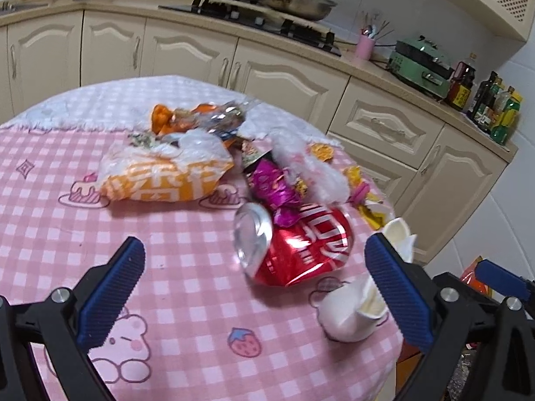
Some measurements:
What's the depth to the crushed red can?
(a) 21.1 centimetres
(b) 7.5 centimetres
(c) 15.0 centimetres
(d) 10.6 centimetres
a
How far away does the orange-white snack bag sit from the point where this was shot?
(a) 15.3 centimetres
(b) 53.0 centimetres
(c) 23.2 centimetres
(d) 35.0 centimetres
c
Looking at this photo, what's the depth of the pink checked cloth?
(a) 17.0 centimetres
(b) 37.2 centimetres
a
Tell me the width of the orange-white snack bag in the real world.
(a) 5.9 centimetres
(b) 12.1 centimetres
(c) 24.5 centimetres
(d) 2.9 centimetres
a
